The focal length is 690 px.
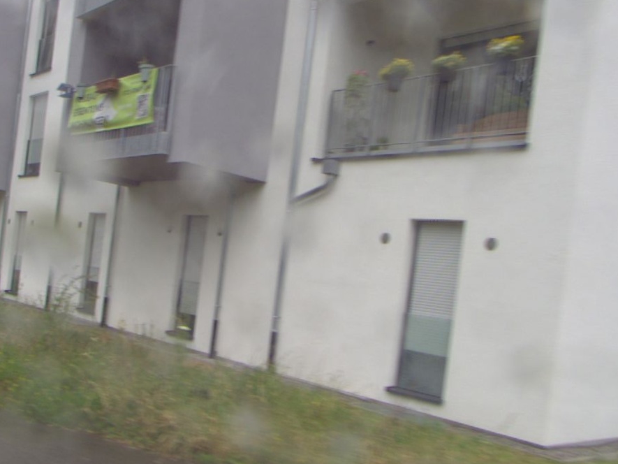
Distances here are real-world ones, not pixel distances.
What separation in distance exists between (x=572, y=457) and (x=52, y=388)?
5.94 m

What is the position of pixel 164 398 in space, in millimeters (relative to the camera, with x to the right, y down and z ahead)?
(-1442, 1599, 6658)

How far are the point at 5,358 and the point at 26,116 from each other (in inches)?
559

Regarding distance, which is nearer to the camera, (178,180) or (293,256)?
(293,256)

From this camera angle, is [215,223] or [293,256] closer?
[293,256]

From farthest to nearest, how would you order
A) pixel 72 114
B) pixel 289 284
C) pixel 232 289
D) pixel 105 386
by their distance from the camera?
pixel 72 114
pixel 232 289
pixel 289 284
pixel 105 386

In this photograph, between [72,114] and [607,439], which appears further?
[72,114]

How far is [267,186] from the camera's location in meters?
12.3

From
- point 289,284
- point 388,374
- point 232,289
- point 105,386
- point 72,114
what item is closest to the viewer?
point 105,386

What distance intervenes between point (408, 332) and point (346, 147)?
3.24 meters

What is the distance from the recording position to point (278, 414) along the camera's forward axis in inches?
291

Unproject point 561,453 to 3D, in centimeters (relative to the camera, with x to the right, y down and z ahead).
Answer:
(292, 251, 841)

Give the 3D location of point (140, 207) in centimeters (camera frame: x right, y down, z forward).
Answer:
(-376, -53, 1505)

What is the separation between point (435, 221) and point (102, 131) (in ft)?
21.0

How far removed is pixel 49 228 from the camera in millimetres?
18096

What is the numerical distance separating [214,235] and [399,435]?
6788mm

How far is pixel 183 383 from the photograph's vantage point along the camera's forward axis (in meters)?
7.26

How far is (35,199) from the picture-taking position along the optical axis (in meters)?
19.0

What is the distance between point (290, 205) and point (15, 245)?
11.8m

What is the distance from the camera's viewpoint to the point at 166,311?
13.9m

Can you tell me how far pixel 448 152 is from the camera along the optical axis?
986cm

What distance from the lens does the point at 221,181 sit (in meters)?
13.2

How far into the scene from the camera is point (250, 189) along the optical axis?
12.6m
